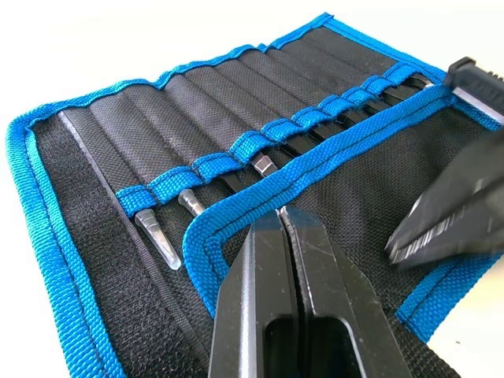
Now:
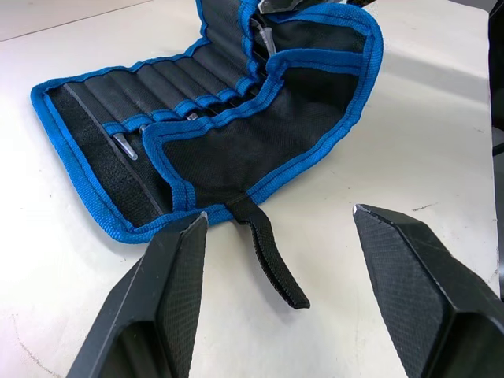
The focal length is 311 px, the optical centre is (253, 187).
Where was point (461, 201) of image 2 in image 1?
out of view
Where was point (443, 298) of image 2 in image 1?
on the gripper
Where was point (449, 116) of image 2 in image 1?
out of view
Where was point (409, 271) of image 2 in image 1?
on the gripper
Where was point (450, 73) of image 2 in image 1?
out of view
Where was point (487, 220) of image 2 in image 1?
out of view
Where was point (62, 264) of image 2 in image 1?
out of view
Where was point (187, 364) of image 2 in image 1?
on the gripper
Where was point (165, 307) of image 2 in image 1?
on the gripper
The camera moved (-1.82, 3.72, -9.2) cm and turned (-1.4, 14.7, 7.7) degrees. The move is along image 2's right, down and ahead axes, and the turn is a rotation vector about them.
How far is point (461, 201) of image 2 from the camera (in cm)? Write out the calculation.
Same point in image 1: out of view, so can't triangulate
Estimated depth: about 19.2 cm
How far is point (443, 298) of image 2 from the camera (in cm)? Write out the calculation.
Same point in image 1: it moves with the camera, so can't triangulate
Estimated depth: about 5.8 cm
